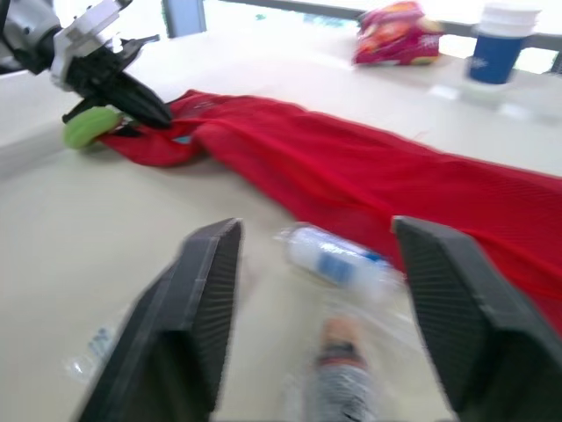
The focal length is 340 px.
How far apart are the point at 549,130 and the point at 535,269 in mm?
257

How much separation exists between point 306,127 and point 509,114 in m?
0.26

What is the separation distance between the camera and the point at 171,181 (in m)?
0.32

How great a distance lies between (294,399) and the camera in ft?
0.56

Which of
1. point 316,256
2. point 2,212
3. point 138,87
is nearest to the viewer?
point 316,256

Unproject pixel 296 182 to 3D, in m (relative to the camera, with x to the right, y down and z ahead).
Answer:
(0.011, -0.025, 0.290)

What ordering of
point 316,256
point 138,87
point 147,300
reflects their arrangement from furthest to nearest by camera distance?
point 138,87
point 316,256
point 147,300

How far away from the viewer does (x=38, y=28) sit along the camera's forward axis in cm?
33.7

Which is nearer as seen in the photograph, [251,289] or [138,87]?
[251,289]

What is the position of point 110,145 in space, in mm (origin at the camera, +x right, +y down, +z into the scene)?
(-187, -72, 367)

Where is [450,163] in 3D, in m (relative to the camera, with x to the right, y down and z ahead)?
(0.143, -0.042, 0.295)

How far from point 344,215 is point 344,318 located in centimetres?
8.4

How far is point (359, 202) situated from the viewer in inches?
10.33

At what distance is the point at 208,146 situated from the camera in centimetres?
32.1

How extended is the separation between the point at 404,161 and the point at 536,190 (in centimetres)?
10.2

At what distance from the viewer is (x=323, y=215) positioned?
0.872 feet

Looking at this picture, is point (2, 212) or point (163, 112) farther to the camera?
point (163, 112)

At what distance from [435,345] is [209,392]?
50 millimetres

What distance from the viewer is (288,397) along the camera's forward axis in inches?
6.72

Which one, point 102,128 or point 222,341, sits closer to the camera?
point 222,341

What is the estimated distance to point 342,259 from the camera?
8.43 inches

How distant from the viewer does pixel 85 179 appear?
0.33 meters

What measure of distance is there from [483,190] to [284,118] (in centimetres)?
20.5
